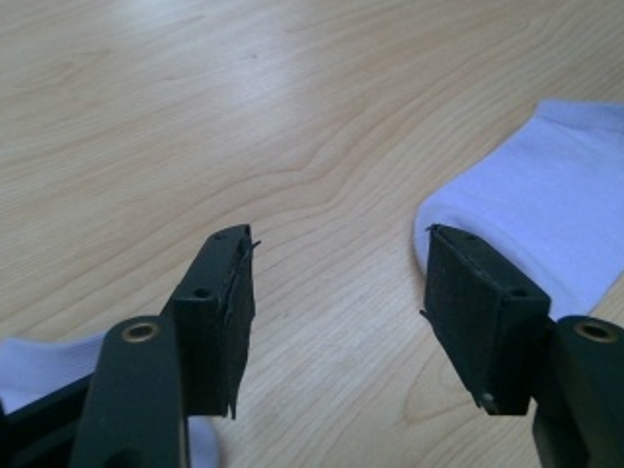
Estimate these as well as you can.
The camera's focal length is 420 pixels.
Input: Camera-wise, the surface at (119, 316) or the surface at (127, 186), which is closer?
Output: the surface at (119, 316)
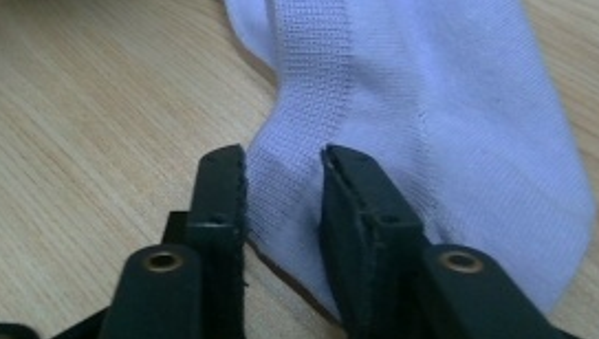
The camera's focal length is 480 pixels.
Input: Camera-wise, the surface at (148, 278) or the surface at (274, 80), which is closer?
Output: the surface at (148, 278)
